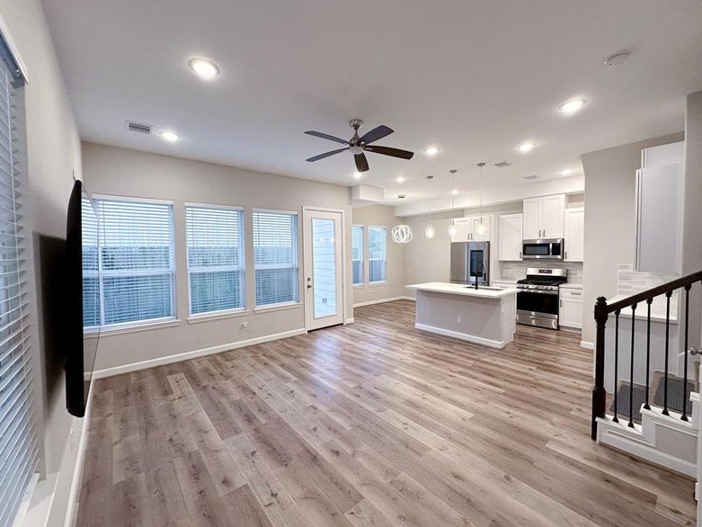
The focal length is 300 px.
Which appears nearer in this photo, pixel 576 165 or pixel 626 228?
pixel 626 228

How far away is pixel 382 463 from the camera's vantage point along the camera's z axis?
7.07 feet

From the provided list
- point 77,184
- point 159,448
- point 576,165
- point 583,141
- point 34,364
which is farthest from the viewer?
point 576,165

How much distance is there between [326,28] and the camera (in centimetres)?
183

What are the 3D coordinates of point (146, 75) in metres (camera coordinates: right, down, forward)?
(-1.55, -1.43, 2.28)

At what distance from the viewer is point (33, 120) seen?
1378mm

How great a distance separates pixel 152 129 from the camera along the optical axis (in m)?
3.24

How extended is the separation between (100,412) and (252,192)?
11.0 feet

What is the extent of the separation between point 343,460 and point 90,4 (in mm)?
3237

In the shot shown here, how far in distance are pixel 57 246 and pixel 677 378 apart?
4953mm

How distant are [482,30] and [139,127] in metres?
3.33

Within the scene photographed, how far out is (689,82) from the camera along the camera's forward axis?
243cm

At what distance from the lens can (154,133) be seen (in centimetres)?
336

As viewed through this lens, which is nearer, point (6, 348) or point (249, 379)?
point (6, 348)

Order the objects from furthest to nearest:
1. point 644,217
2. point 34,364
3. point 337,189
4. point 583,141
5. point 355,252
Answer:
point 355,252
point 337,189
point 583,141
point 644,217
point 34,364

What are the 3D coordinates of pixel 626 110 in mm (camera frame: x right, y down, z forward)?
(2679, -1491, 2878)

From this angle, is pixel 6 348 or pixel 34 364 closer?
pixel 6 348

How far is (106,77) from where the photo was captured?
7.58ft

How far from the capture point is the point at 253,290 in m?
4.93

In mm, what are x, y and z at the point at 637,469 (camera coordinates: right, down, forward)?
(1972, 1419, 2039)

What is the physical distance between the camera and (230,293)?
4.77 meters

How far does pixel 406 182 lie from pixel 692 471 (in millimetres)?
5052

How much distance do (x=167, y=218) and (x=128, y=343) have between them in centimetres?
171
